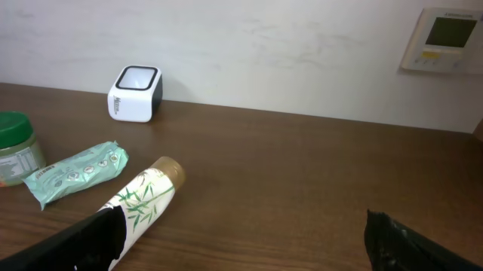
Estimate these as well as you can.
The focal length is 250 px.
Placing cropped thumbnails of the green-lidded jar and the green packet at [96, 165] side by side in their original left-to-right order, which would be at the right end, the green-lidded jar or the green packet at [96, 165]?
the green packet
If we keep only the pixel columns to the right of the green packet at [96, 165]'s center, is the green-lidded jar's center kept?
no
